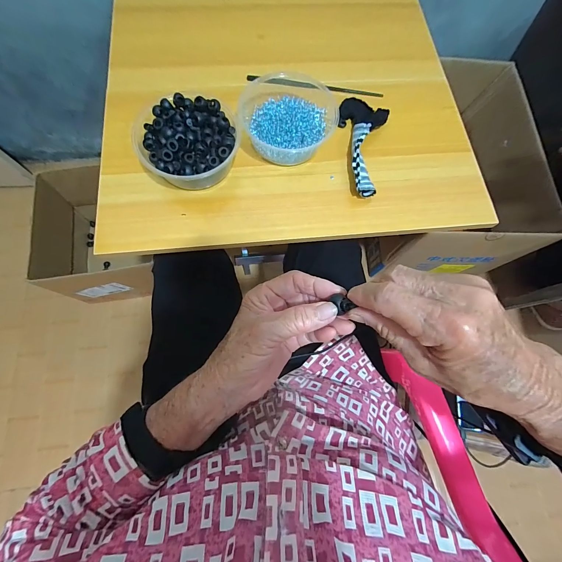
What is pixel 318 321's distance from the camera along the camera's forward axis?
22.6 centimetres

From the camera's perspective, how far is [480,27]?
2.441 ft

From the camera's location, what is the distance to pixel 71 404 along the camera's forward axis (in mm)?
777

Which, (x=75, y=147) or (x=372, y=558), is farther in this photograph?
(x=75, y=147)

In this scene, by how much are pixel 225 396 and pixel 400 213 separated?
14.40 inches

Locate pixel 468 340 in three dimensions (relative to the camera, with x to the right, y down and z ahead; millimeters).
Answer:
(101, 32, 153)

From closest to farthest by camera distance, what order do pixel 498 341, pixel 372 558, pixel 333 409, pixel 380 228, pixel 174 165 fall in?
pixel 498 341 < pixel 372 558 < pixel 333 409 < pixel 174 165 < pixel 380 228

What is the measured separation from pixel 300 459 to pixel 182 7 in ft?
2.45

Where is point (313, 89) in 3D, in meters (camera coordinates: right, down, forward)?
(0.051, -0.298, 0.440)

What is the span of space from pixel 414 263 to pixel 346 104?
452 mm

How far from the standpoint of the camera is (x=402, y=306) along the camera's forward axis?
6.77 inches

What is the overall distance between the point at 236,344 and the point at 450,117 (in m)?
0.55

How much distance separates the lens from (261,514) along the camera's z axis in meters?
0.20

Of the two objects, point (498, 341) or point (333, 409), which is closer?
point (498, 341)

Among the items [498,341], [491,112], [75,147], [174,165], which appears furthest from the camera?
[75,147]

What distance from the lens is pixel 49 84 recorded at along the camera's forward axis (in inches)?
31.30

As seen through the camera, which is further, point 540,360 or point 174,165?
point 174,165

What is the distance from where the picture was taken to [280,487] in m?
0.21

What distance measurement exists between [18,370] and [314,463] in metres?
0.95

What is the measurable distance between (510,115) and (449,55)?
241 millimetres

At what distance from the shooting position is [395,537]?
195 millimetres

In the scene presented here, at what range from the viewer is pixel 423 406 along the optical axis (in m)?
0.37

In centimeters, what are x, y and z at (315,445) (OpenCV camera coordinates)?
(3.3, 15.6, 26.9)
